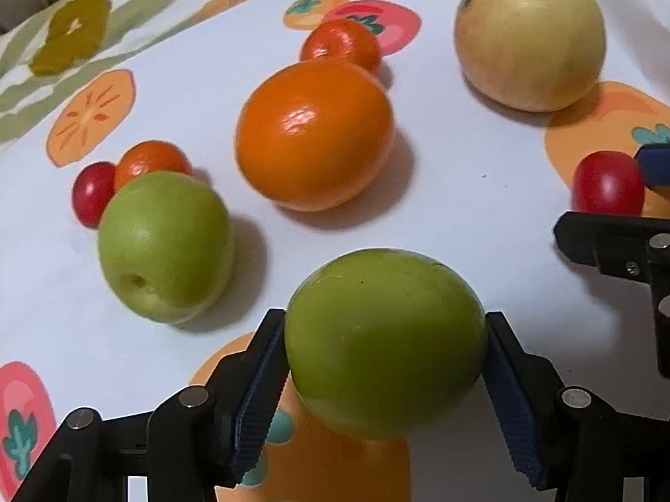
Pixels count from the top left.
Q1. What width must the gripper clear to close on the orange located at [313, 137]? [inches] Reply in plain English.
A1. The orange located at [313, 137] is approximately 2.2 in in width.

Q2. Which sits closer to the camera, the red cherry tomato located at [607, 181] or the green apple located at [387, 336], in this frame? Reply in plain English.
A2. Between the red cherry tomato located at [607, 181] and the green apple located at [387, 336], the one more in the foreground is the green apple.

